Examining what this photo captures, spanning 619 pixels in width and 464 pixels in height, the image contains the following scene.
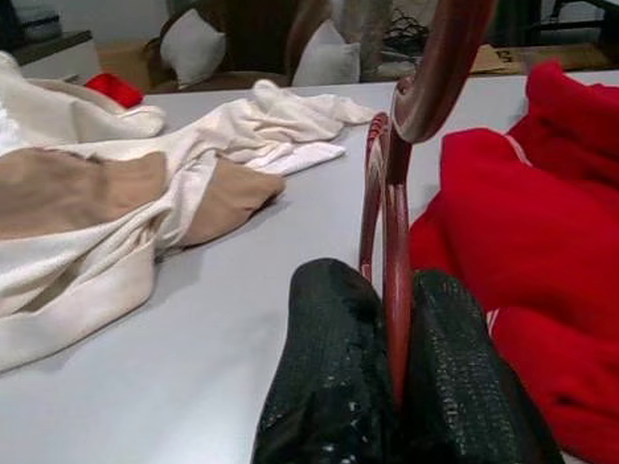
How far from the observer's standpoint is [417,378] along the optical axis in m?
0.066

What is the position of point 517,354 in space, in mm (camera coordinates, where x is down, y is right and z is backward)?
(52, 87, -219)

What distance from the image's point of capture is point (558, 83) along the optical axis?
393mm

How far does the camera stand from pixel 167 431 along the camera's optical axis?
0.780 ft

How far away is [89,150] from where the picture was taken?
1.377 feet

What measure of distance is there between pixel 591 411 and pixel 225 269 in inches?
9.00

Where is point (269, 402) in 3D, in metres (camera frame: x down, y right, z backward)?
(0.021, -0.005, -0.065)

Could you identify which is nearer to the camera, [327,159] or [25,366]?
[25,366]

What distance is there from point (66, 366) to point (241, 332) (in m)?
0.091

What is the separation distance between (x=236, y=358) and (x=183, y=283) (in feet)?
0.282

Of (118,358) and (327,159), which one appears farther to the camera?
(327,159)

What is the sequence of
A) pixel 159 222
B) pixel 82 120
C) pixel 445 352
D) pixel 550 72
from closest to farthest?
pixel 445 352, pixel 159 222, pixel 550 72, pixel 82 120

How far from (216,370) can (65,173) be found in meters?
0.168

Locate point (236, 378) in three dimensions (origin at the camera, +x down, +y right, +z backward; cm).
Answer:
(7.1, -3.6, -26.1)

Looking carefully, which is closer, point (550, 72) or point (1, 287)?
point (1, 287)

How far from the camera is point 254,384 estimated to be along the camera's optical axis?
10.12 inches

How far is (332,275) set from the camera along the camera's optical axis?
0.081 metres

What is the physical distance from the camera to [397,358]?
0.233ft

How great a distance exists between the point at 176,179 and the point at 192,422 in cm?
18.9

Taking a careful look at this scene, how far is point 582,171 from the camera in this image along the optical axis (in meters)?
0.332

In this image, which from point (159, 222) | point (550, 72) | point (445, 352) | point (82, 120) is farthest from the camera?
point (82, 120)

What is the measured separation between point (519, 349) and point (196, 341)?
16.4cm

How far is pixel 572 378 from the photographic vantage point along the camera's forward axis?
19.9 centimetres
